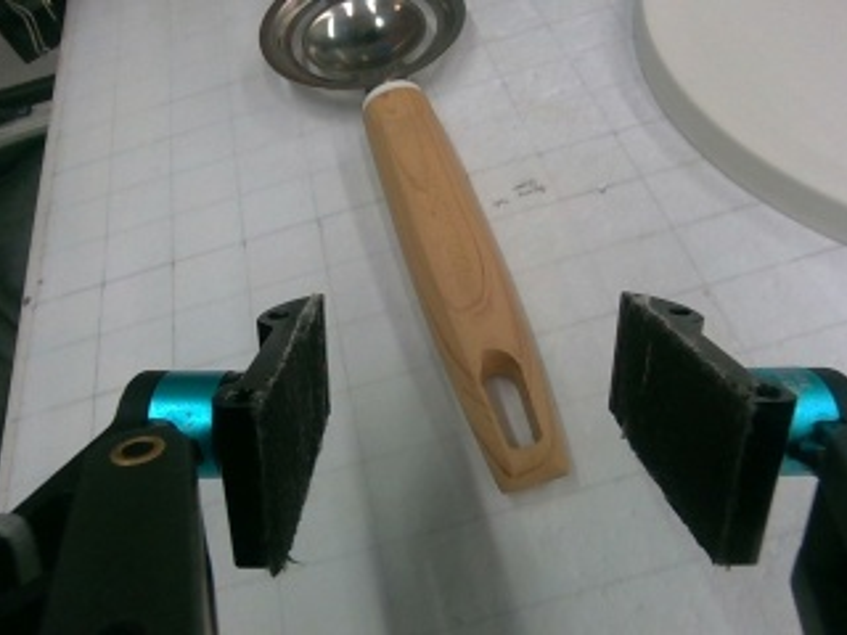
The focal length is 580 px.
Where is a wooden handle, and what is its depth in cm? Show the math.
Location: (456, 271)
Edges: (422, 299), (503, 268)
Apparent size = √((503 - 422)² + (299 - 268)²) = 87 px
Physical size ≈ 2.1 cm
Distance from the camera = focal length × physical size / apparent size = 580 × 2.1 / 87 = 14.0 cm
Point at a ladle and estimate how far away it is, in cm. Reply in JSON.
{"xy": [356, 43], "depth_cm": 21.3}
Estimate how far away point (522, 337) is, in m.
0.13
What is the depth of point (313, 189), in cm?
18.6
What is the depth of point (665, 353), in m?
0.08
